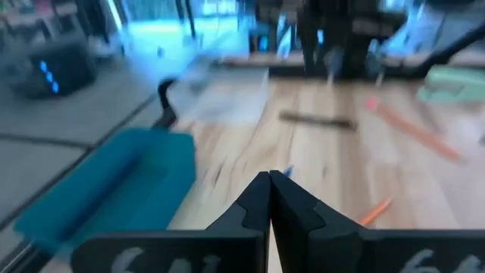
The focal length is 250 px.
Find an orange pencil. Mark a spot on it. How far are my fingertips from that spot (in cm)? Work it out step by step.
Where the fingertips would meet: pixel (267, 181), depth ≈ 11.0 cm
Orange pencil: pixel (425, 136), depth ≈ 39.7 cm
Ahead = object depth − fingertip depth = 39.7 − 11.0 = 28.7 cm
Right of the fingertips ≈ 28.5 cm
Down from the fingertips ≈ -2.4 cm
Total distance = √(ahead² + right² + down²) = √(28.7² + 28.5² + (-2.4)²) = 40.5 cm
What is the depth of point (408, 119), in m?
0.44
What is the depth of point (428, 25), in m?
3.02
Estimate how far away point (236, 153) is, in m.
0.40
